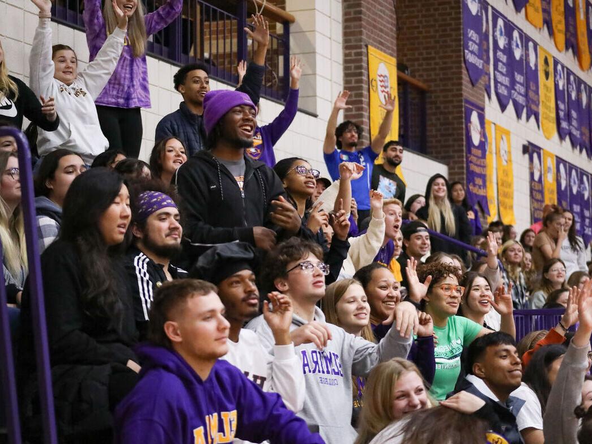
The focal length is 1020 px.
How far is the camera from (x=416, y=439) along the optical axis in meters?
3.19

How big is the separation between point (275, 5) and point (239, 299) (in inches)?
337

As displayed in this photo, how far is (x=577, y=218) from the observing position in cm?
2124

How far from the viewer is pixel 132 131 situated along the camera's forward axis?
7.56 meters

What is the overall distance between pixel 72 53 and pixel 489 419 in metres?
4.81

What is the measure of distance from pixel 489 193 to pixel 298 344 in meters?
12.8

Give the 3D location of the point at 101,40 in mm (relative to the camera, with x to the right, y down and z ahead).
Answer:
(-1433, -1339, 7534)

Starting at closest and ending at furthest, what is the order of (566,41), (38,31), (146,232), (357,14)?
(146,232) → (38,31) → (357,14) → (566,41)

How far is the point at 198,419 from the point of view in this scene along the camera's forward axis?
10.5ft

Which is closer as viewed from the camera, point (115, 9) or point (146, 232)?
point (146, 232)

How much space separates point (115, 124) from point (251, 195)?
2341mm

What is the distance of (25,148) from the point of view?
2.86 meters

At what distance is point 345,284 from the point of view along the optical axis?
17.1 feet

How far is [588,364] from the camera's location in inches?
201

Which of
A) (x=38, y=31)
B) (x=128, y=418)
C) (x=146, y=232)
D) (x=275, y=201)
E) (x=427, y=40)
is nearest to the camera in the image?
(x=128, y=418)

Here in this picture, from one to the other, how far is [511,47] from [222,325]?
15.7 m

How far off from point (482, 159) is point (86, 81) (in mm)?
10149

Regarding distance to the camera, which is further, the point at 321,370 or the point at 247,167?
the point at 247,167

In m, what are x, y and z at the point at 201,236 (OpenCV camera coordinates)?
(-0.47, 0.07, 5.10)

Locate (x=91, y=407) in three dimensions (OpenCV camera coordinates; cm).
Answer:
(-67, 61, 336)

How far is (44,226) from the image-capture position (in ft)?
15.4

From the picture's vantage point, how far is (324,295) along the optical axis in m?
5.11

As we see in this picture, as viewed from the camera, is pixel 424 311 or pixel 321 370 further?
pixel 424 311
